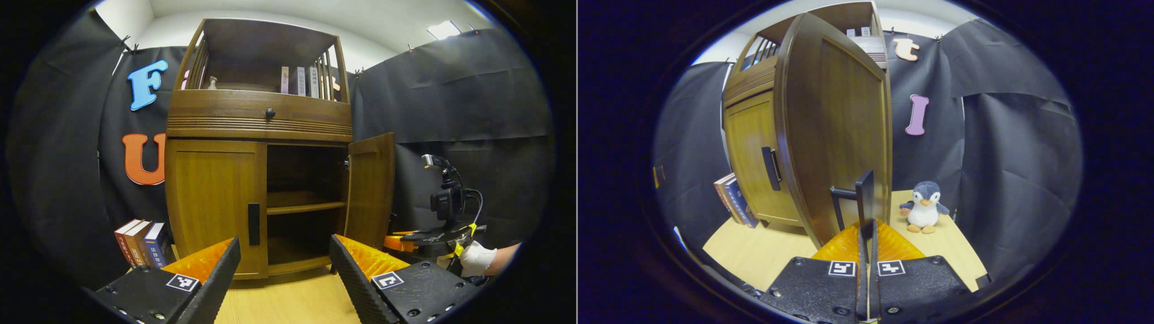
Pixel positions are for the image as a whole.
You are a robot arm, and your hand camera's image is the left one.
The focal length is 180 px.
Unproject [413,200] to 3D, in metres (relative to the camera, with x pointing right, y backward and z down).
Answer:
(0.730, -0.838, 0.259)

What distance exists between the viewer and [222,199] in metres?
0.427

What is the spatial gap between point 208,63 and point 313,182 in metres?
0.875

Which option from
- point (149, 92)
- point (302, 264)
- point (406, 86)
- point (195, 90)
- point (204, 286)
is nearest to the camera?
point (204, 286)

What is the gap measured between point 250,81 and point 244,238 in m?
0.764

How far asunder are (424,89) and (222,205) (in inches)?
47.43

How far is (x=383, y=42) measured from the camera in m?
1.435

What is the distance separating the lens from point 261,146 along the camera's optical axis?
45.7cm

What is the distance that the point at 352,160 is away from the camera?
1.723 ft

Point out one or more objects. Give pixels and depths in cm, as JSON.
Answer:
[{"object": "shoe cabinet", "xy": [259, 117], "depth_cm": 45.2}]

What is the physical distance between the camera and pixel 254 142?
450 millimetres

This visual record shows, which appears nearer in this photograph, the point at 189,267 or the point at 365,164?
the point at 189,267

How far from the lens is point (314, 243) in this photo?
2.397 ft

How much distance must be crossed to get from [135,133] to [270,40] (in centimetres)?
82.4

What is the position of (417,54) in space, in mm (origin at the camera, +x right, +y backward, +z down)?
(836, -714, -773)

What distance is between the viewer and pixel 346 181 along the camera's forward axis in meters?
0.548

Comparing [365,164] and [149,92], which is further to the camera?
[149,92]

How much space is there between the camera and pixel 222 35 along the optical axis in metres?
0.516
